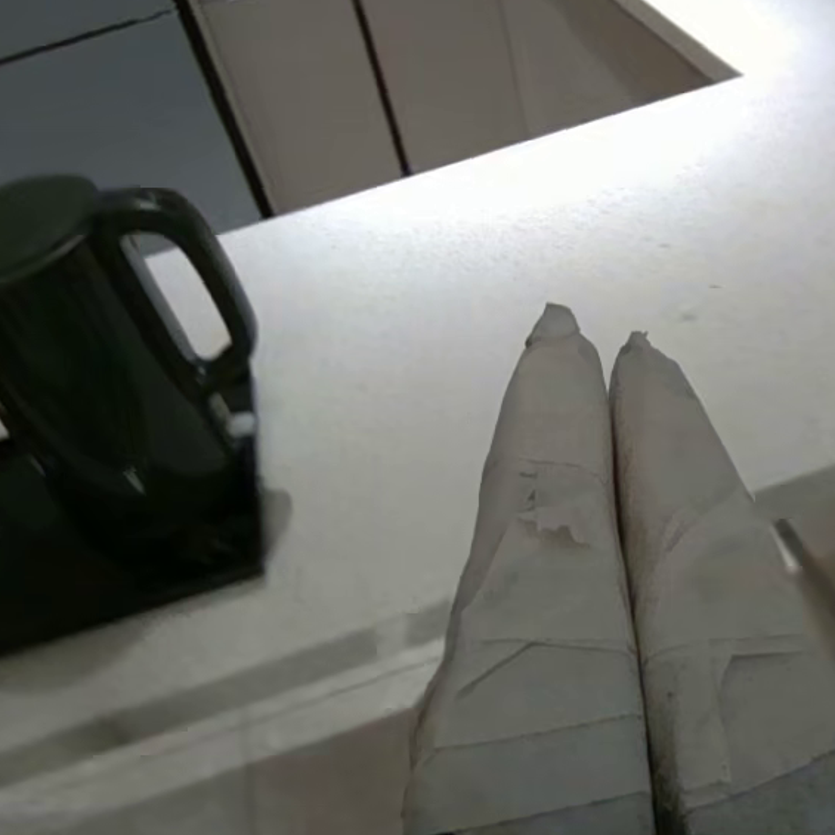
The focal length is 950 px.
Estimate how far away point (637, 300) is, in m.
0.812
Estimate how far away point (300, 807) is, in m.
1.443
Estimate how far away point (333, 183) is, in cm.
220.4
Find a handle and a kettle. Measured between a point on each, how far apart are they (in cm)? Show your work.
Handle: pixel (154, 212), depth ≈ 58.6 cm
Kettle: pixel (22, 275), depth ≈ 55.9 cm
Gap in the image plane ≈ 8.1 cm
Depth gap = 58.6 - 55.9 = 2.7 cm
Distance = sqrt(gap in the image plane^2 + depth gap^2) = sqrt(8.1^2 + 2.7^2) = 8.5 cm
